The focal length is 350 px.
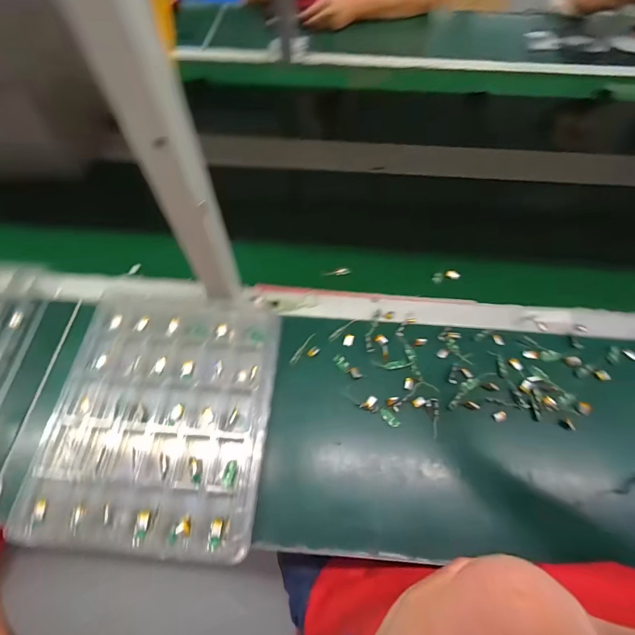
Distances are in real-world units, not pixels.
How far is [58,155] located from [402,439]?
31.15 inches

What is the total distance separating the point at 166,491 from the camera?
0.389 m

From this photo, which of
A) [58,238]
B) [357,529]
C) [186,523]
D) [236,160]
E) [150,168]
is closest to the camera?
[150,168]

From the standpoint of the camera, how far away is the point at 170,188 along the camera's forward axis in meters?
0.341

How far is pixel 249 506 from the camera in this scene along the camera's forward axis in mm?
387

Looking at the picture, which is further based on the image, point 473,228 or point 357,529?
point 473,228

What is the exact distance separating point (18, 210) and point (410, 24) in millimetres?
1060

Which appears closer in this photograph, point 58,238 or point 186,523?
point 186,523

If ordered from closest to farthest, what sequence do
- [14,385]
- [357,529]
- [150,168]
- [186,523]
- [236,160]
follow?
[150,168] → [186,523] → [357,529] → [14,385] → [236,160]

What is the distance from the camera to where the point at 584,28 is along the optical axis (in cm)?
97.3

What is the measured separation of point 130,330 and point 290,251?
59.1cm

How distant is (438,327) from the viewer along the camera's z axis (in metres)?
0.518

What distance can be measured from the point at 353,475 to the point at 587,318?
46.3 cm

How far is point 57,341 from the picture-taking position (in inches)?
20.39

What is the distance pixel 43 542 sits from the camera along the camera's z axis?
367mm

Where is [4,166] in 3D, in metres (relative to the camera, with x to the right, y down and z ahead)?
(-0.552, -0.265, 0.626)

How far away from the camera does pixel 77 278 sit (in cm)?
56.4

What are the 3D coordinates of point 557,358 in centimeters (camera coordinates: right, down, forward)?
(33.5, 5.8, 49.7)

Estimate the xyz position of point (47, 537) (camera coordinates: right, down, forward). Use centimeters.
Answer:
(-28.1, 22.9, 36.9)

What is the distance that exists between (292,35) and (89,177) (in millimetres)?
574

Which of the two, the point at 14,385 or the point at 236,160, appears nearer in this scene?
the point at 14,385

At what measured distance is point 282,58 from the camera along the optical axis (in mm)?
887

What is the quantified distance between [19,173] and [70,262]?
17.1 cm
